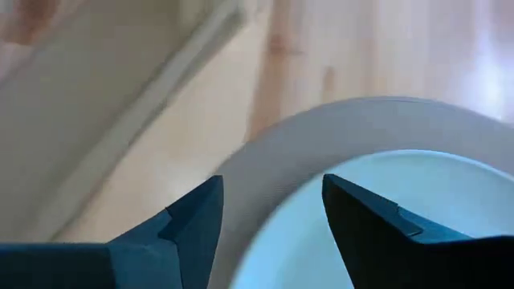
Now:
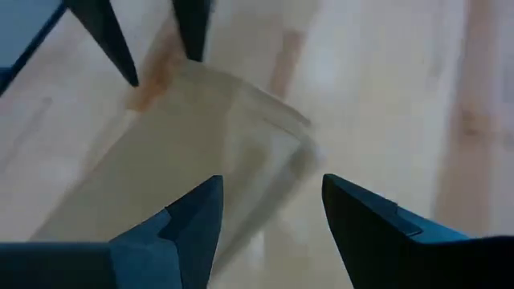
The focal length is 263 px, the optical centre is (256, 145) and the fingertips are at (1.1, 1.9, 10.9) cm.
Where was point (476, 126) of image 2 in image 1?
[280, 46]
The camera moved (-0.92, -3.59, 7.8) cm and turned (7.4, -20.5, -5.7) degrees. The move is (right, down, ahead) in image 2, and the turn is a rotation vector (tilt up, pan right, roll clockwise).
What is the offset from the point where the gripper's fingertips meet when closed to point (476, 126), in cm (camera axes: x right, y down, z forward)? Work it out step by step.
Match in image 1: (280, 46)
Lens distortion: small
Corrected for the turn = (280, 46) rotated by (-7.4, 20.5, 5.7) degrees = (389, 83)
Parallax in x = 389 - 476 = -87 px
Pixels from centre = 389 - 256 = 133 px
Depth = (focal length * move right - pixels from centre * move ahead) / parallax = (263 * (-0.92) - 133 * 7.8) / (-87) = (-241.96 - 1037.4) / (-87) = -1279.36 / (-87) = 14.7 cm
Right of the camera ~ 12.5 cm
Down from the camera ~ -1.1 cm
Offset = (right, down, depth) - fingertips = (12.5, -1.1, 14.7) - (1.1, 1.9, 10.9) = (11.4, -3.0, 3.8) cm
Between the fingers? no
